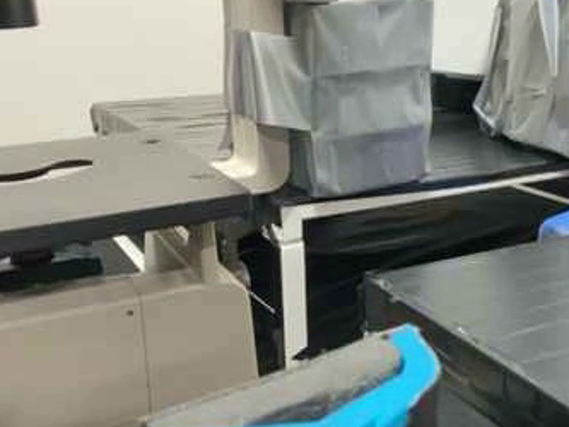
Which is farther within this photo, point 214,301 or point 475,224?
point 475,224

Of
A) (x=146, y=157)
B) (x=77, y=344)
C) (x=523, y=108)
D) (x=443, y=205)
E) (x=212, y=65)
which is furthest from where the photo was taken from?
(x=212, y=65)

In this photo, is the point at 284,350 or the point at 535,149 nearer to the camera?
the point at 284,350

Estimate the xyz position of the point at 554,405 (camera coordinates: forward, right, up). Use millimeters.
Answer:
(222, 82, -59)

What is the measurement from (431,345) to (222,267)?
0.550ft

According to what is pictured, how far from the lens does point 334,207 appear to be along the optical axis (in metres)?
0.45

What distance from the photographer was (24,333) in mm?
375

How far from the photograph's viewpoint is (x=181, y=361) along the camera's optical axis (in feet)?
1.34

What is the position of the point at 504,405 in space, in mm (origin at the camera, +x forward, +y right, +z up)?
(245, 74, -65)

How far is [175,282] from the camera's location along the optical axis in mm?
406

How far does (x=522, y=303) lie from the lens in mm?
289

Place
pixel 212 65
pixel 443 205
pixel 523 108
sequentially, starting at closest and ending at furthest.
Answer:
pixel 523 108 < pixel 443 205 < pixel 212 65

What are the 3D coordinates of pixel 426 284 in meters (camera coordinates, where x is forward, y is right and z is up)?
(0.311, 0.060, -0.030)

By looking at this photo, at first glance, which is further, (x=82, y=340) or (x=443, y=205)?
(x=443, y=205)

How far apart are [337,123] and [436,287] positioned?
153 mm

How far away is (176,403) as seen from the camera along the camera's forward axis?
412 millimetres

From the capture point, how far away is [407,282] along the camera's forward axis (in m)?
0.31

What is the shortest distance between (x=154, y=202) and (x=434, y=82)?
0.46m

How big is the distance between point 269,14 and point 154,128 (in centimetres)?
31.1

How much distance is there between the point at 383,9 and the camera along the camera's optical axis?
0.42m

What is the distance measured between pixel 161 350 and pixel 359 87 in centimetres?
18.5

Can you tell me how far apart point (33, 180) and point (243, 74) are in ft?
0.42

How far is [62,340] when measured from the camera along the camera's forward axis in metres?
0.38
